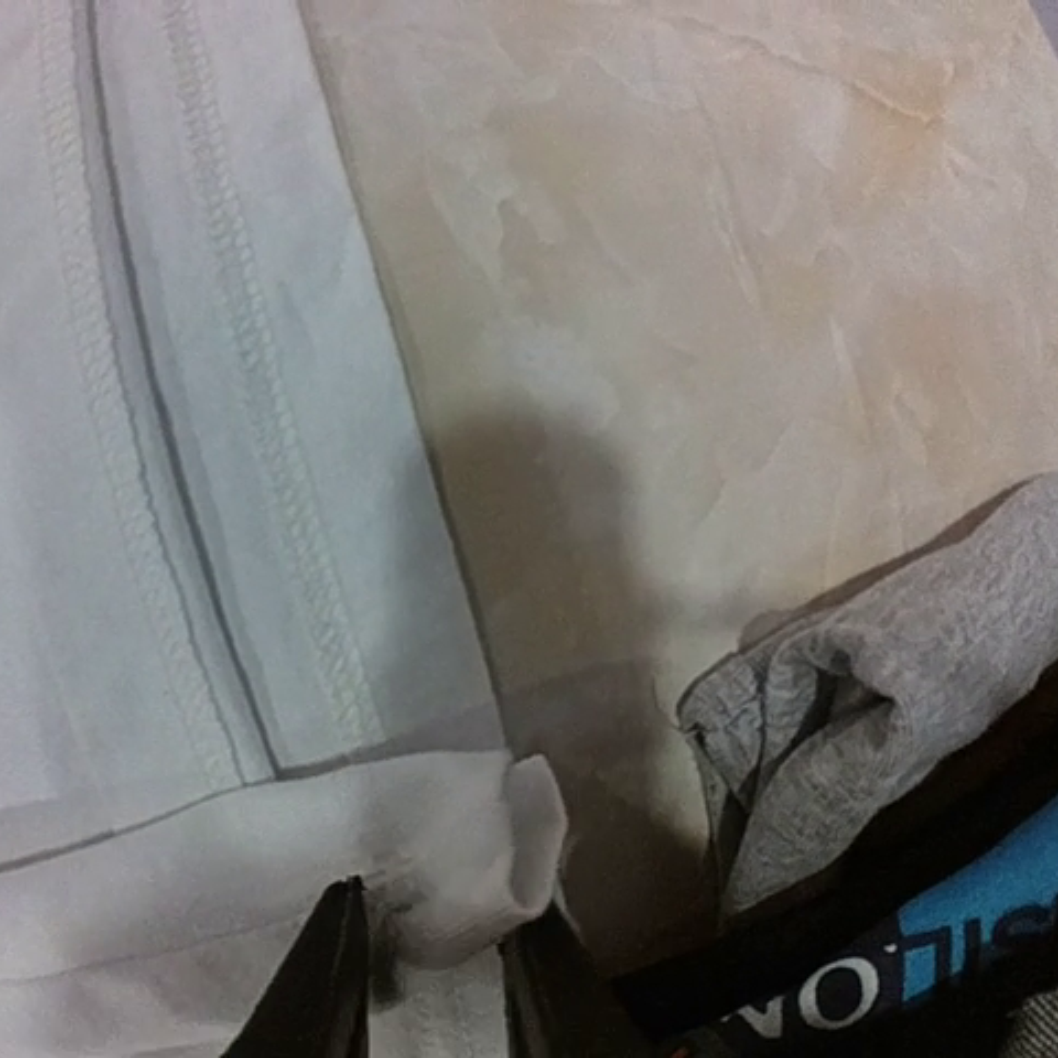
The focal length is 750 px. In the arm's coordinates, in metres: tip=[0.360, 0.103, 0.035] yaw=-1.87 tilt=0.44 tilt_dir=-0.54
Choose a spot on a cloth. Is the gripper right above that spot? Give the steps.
Cloth: at (829, 717)
Where the gripper would land: (433, 911)
Gap right in the image ≈ 0.062 m
Gap up in the image ≈ 0.022 m
Image right, in the arm's axes = (cos(yaw), sin(yaw)) = (cos(-1.87), sin(-1.87)) = (-0.295, -0.956)
Image up, in the arm's axes = (-sin(yaw), cos(yaw)) = (0.956, -0.295)
Move = gap right × image right + gap up × image up = 0.062 × (-0.295, -0.956) + 0.022 × (0.956, -0.295) = (0.003, -0.066) m
Goal = tip + move = (0.360, 0.103) + (0.003, -0.066) = (0.363, 0.037) m
Length of the move = √(0.003² + (-0.066)²) = 0.066 m
Lined up (within 0.02 m)? 0.066 ≥ 0.02, so no
